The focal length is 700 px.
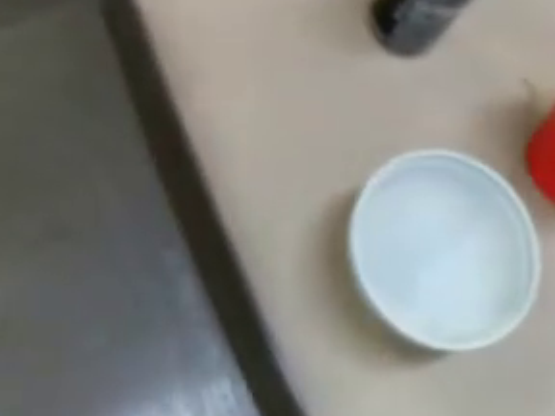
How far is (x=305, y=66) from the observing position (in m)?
0.441

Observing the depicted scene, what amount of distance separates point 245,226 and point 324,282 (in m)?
0.056

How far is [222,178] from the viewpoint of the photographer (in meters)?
0.406

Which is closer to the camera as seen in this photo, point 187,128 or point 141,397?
point 141,397

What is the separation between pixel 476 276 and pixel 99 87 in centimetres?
25.4

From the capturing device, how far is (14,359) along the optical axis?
0.346 metres

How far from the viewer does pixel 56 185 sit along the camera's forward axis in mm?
378

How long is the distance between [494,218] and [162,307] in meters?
0.209

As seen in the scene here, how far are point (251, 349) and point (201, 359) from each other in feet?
0.091

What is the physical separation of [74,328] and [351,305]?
157 millimetres

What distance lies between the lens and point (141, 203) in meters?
0.387

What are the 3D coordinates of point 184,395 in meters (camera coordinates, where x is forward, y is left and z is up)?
(0.361, 0.051, -0.098)

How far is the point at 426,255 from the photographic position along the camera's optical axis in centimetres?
41.1

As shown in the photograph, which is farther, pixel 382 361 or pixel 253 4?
pixel 253 4

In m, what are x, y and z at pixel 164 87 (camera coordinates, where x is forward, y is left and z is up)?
(0.383, 0.063, 0.067)

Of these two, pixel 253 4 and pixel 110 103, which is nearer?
pixel 110 103

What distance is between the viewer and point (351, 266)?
40.5cm

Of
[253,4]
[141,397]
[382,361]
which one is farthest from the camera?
[253,4]

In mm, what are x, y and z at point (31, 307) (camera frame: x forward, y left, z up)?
(356, 132, -49)

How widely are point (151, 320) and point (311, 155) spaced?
138 mm

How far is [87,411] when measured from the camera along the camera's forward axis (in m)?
0.347

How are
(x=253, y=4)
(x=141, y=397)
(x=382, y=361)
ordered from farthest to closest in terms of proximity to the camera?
(x=253, y=4) > (x=382, y=361) > (x=141, y=397)

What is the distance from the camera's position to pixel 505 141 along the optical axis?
0.462 meters
